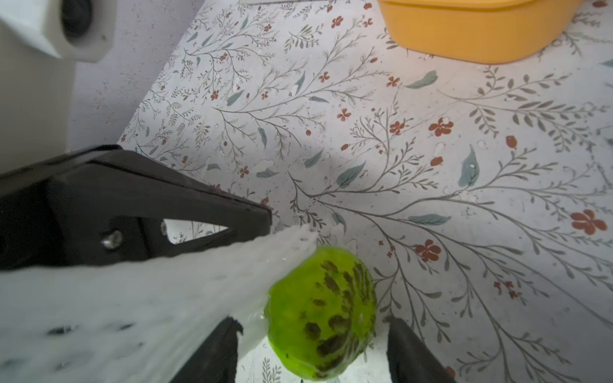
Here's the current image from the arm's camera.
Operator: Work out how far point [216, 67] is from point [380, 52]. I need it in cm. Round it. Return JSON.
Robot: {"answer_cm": 29}
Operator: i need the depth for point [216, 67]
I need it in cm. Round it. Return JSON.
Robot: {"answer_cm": 42}
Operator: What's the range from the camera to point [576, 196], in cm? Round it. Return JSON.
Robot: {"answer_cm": 15}
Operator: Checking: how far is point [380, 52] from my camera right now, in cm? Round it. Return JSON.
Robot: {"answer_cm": 26}
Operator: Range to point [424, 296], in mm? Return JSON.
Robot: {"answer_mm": 170}
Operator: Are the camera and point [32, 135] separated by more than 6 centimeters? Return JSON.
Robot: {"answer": true}
